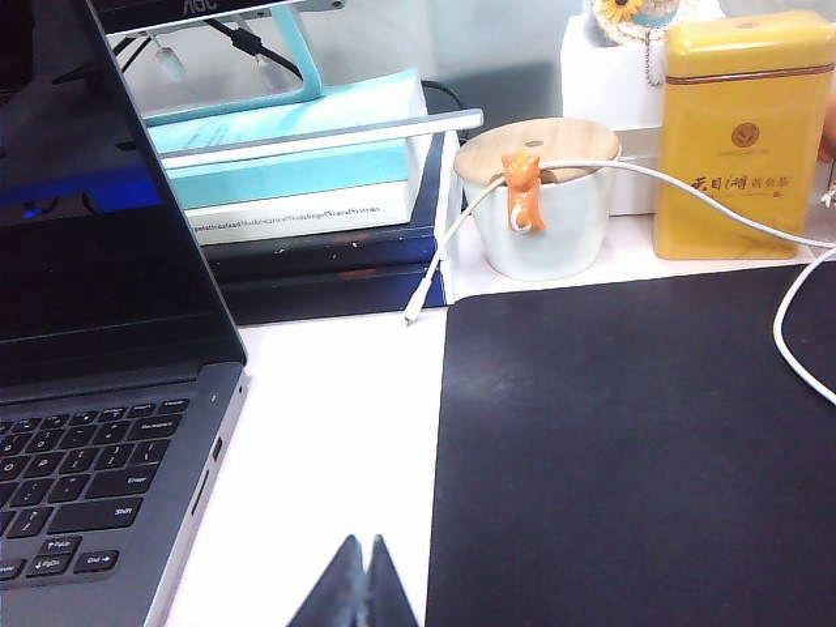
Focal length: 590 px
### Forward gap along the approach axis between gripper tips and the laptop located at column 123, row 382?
21.2 centimeters

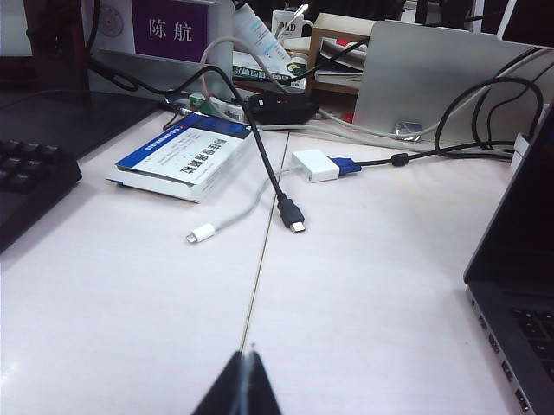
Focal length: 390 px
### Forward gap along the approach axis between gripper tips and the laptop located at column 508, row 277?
19.3 centimeters

